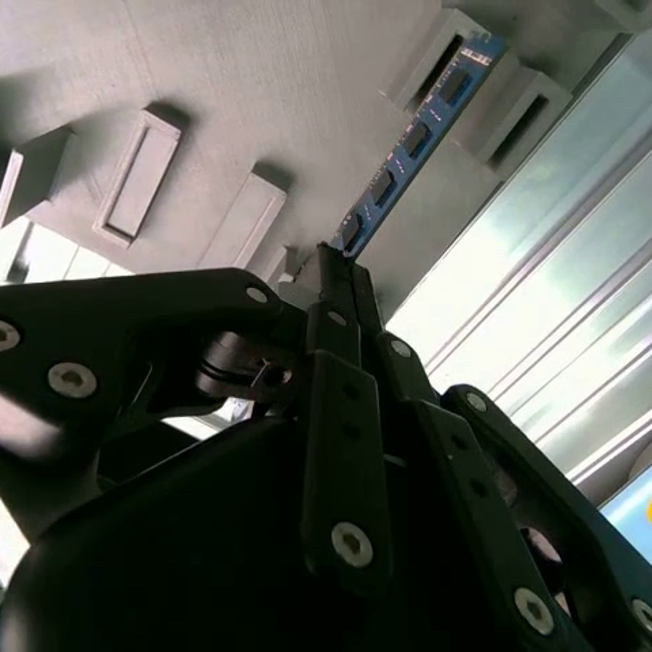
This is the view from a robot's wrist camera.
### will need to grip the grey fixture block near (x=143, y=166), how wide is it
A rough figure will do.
~16 mm

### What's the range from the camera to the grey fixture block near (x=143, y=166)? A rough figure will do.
~212 mm

